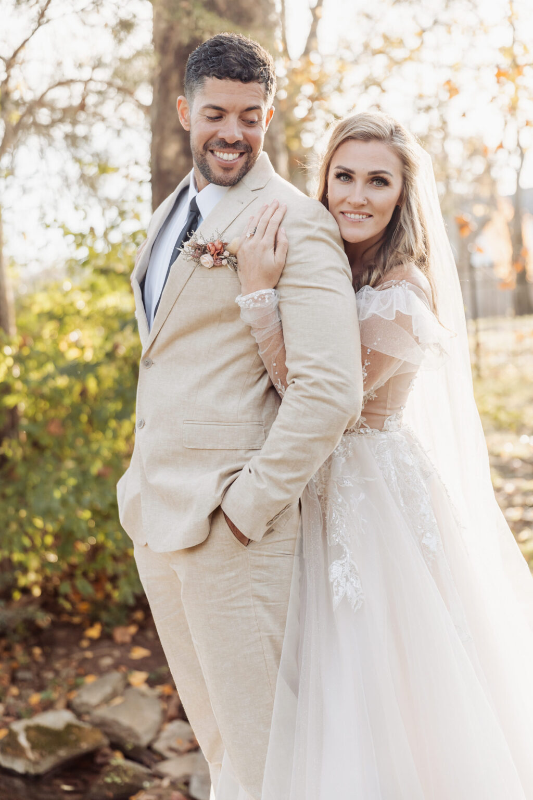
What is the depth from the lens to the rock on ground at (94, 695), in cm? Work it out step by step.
Opposite edges: (72, 708), (124, 676)
Actual size across the line of sight: about 32.5 cm
Size in pixels = sqrt((124 - 72)^2 + (708 - 676)^2) = 61 px
Focal length: about 710 px
Depth = focal length * actual size / size in pixels = 710 * 32.5 / 61 = 378.3 cm
